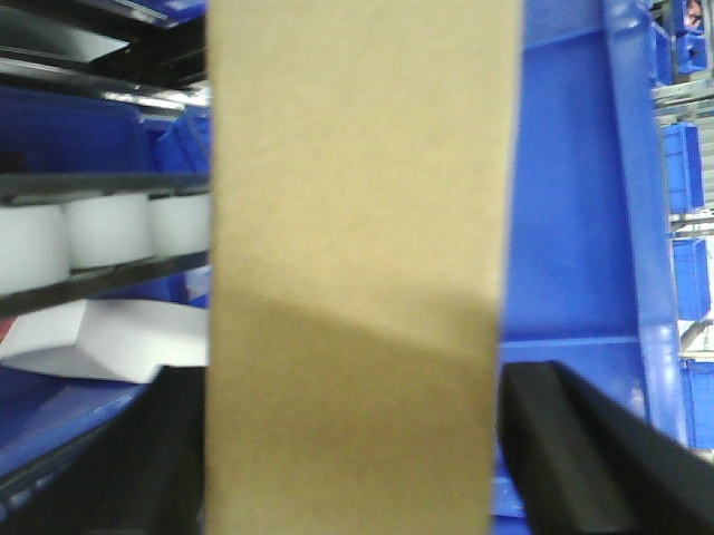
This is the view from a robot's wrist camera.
(1) Say the depth of the plain tan cardboard box near (363, 246).
Solution: 9.2 cm
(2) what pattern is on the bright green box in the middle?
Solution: it's plain tan, not green
(3) How far is pixel (266, 349) from where the picture was taken?
Solution: 9.4 cm
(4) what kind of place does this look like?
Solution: it looks like a storage area with shelves and blue bins.
(5) How far is pixel (279, 463) to the plain tan cardboard box near (363, 246)?
Solution: 3.9 cm
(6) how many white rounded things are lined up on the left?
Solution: three
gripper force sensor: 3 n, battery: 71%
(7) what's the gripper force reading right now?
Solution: the gripper force sensor reads 3 n.
